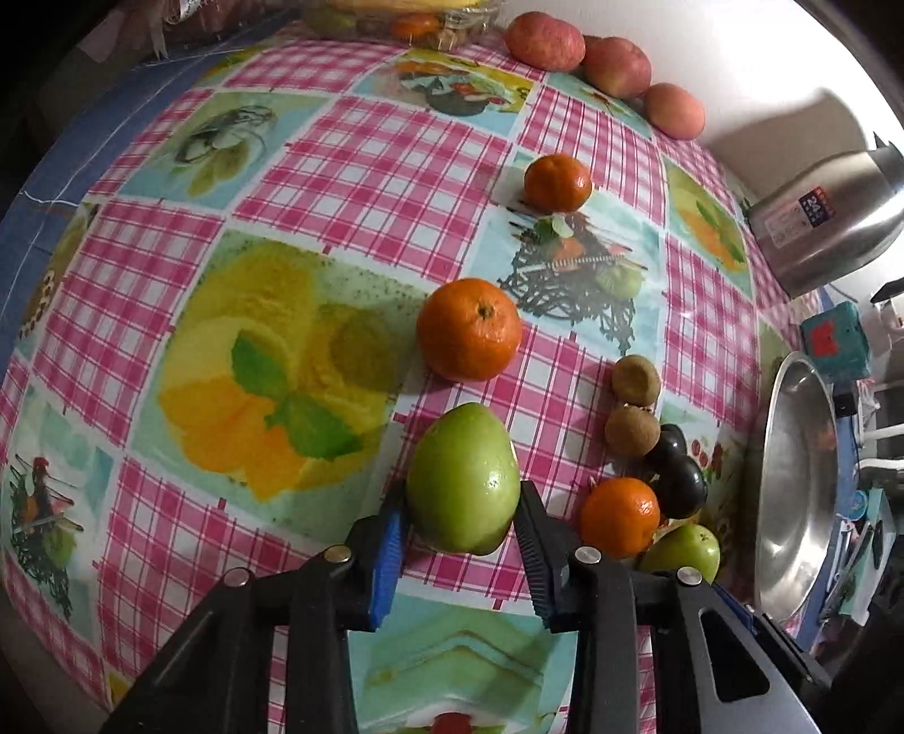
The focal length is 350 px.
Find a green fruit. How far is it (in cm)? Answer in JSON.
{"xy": [464, 479], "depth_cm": 9.5}
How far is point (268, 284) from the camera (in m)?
0.133
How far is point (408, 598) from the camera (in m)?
0.124
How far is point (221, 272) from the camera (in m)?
0.128
